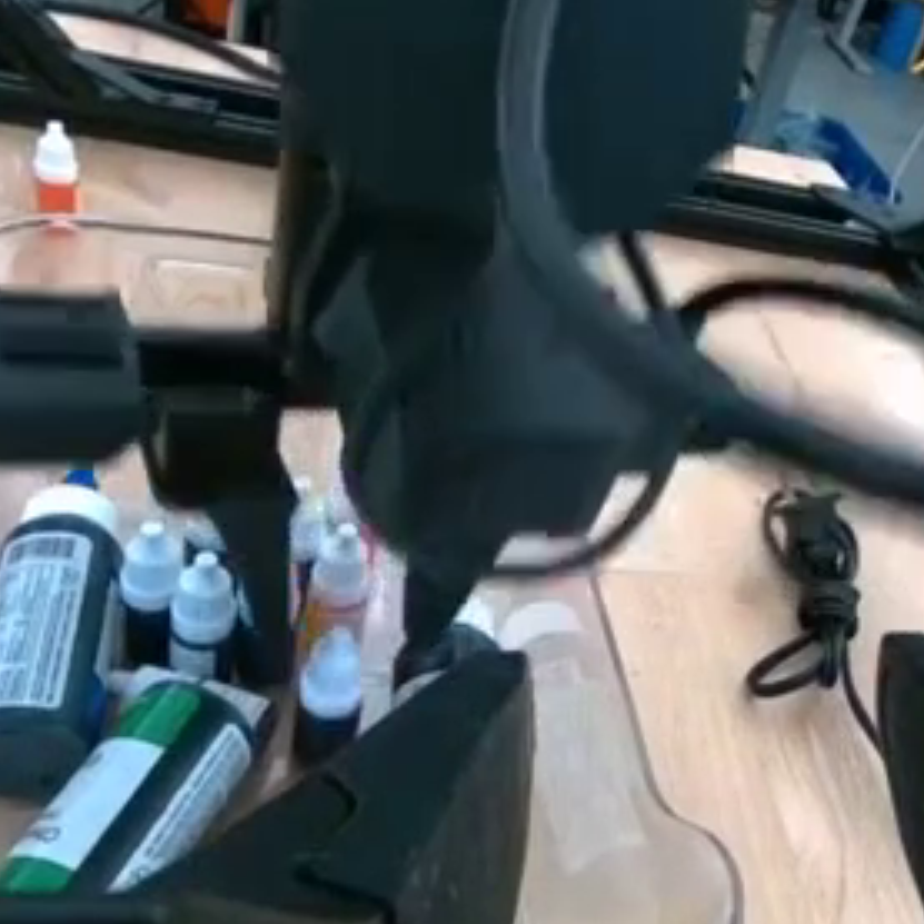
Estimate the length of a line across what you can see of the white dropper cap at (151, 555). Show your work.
True size: about 2.6 cm
Opposite edges: (151, 522), (151, 608)
Size in the image = 608 - 522 = 86 px
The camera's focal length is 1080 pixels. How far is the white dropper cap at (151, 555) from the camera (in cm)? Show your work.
Depth = focal length * true size / size in the image = 1080 * 2.6 / 86 = 32.7 cm
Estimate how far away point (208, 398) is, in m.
0.234
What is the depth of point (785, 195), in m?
0.719
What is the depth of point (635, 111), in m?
0.152
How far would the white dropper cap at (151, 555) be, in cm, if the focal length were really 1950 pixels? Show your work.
Depth = focal length * true size / size in the image = 1950 * 2.6 / 86 = 59.0 cm
